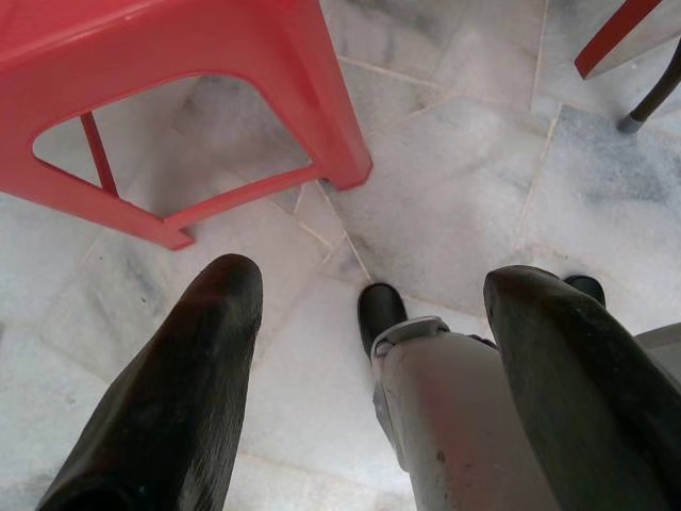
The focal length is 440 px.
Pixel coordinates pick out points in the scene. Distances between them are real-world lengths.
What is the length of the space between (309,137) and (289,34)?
0.15 meters

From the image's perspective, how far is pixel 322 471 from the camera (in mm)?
633

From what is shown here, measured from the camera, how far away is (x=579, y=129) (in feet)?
2.07

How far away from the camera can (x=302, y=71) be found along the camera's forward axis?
0.961 feet

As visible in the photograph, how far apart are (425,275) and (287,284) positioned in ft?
0.67

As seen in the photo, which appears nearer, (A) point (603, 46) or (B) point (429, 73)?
(A) point (603, 46)

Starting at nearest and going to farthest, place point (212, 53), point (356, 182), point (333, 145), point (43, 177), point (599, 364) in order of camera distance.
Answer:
1. point (599, 364)
2. point (212, 53)
3. point (43, 177)
4. point (333, 145)
5. point (356, 182)

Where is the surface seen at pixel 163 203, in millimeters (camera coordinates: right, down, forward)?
(-274, -81, 651)

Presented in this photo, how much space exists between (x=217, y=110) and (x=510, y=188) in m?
0.45

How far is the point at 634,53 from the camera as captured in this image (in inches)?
13.20

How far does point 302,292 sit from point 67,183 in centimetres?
35.5

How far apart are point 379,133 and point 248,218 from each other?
0.23 m

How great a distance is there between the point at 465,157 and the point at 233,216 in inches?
13.98

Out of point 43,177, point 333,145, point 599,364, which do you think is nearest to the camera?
point 599,364

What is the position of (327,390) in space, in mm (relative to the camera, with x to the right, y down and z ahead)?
(-25, 195, 636)

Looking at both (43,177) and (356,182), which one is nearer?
(43,177)

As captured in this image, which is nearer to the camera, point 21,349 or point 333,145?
point 333,145

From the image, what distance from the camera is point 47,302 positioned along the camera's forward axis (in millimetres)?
660

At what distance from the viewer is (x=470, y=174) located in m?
0.64

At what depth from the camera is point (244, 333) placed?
84 mm

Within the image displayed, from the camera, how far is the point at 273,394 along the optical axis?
63.8cm

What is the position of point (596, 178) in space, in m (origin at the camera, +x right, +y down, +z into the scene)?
(0.369, -0.116, 0.628)

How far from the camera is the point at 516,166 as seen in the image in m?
0.63
